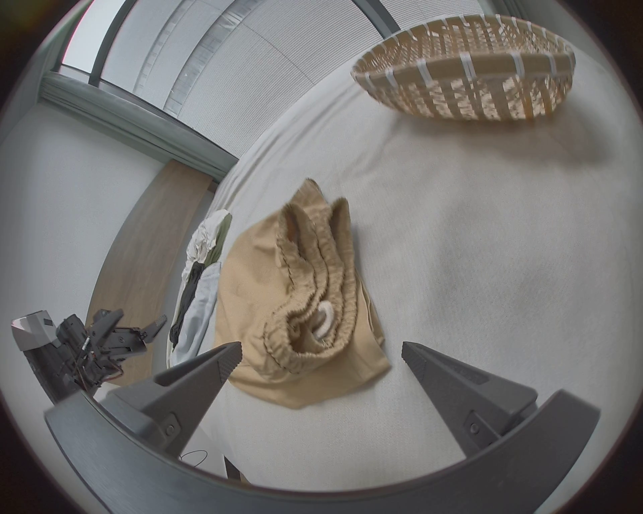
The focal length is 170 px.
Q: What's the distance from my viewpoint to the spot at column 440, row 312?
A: 9.4 centimeters
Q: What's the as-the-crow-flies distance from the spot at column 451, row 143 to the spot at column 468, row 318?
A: 14.8 centimeters
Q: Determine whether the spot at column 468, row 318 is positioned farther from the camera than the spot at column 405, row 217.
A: no
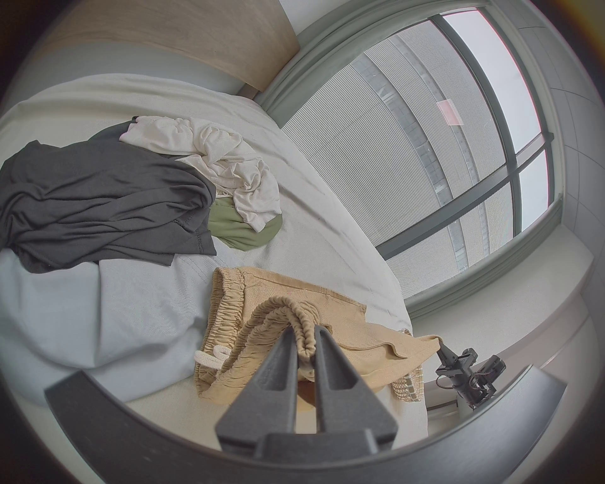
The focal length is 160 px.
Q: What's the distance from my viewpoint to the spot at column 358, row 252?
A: 76.1 centimeters
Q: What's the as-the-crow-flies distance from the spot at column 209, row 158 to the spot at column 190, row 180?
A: 6.9 centimeters
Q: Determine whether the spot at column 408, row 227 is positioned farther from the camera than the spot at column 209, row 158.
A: yes
